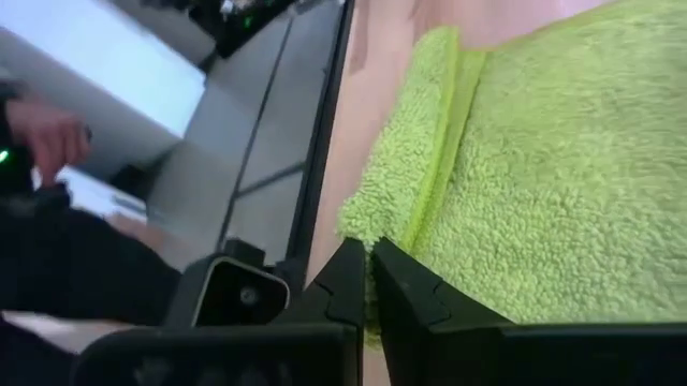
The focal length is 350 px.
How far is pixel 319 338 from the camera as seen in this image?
0.111 ft

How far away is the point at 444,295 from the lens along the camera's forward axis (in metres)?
0.068

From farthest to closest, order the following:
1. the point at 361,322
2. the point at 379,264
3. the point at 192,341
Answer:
the point at 379,264 → the point at 361,322 → the point at 192,341

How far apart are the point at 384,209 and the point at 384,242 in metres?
0.017

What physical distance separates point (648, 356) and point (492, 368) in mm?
15

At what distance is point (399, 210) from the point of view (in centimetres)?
11.5

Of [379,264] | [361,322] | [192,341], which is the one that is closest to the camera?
[192,341]

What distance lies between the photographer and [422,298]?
0.068 metres

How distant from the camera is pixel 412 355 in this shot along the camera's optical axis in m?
0.068

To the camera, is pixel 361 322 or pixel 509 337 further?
pixel 361 322

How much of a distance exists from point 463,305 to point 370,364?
0.184 feet

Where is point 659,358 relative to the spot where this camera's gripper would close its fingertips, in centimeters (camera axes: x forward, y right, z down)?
(-7.4, 2.2, -0.2)

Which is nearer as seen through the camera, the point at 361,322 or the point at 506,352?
the point at 506,352

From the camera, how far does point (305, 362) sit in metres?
0.035

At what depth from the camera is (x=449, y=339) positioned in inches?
2.09

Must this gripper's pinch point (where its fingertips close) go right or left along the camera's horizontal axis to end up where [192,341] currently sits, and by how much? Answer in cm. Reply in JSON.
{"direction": "left", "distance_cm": 2.5}

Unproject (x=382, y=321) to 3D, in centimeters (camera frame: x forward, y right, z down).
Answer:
(9.1, 1.1, 3.3)

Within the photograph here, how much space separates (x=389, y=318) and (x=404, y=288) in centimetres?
1.5

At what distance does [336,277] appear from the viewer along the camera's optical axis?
0.248 feet

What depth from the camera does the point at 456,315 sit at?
61 mm

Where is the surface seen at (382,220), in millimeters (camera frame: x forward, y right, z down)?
(112, 13, 8)

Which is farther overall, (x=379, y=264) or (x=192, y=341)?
(x=379, y=264)

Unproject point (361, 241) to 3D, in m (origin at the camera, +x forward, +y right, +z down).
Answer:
(0.100, 0.006, 0.014)

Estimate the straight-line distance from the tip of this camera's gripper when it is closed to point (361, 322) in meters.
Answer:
0.051

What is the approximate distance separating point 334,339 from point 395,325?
0.049 m
